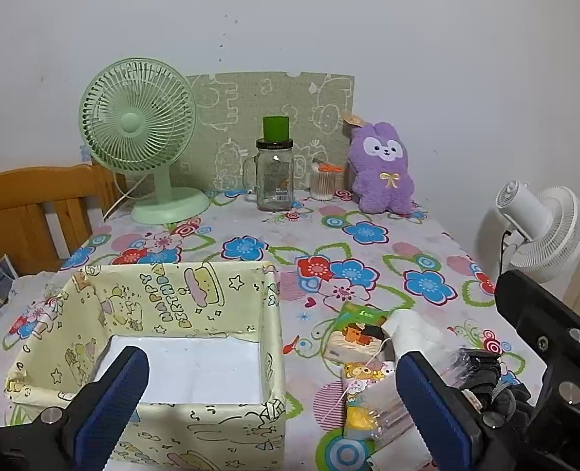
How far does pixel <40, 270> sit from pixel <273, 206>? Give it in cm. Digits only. 78.9
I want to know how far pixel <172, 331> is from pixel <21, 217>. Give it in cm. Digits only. 80.5
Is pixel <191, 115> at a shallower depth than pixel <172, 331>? no
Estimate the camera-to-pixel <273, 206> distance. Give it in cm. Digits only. 63.4
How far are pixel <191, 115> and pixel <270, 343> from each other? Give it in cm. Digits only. 43.4
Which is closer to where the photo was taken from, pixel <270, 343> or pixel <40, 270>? pixel <270, 343>
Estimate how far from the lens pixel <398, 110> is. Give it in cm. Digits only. 69.3
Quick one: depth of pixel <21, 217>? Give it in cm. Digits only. 69.4
